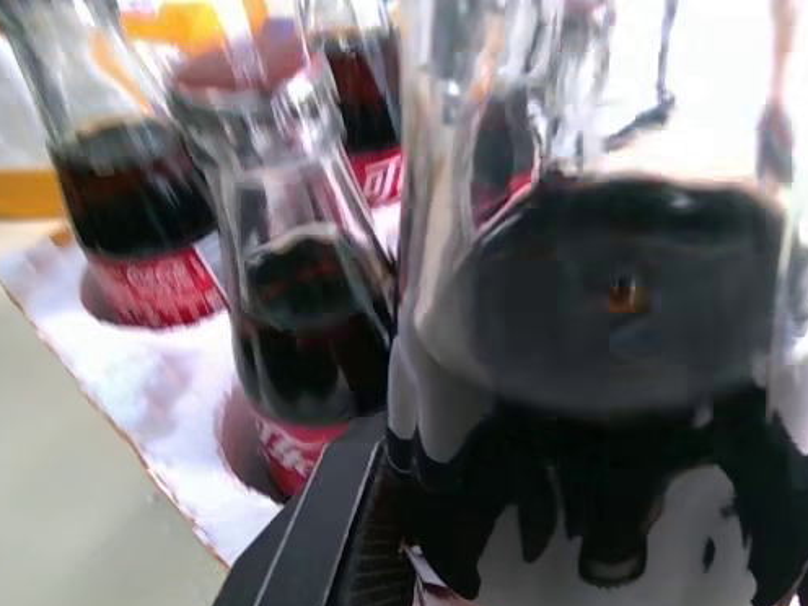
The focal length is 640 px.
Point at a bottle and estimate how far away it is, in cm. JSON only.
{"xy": [253, 101], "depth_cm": 10.3}
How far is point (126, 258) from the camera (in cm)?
18.4
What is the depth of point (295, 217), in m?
0.12
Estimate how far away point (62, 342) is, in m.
0.19
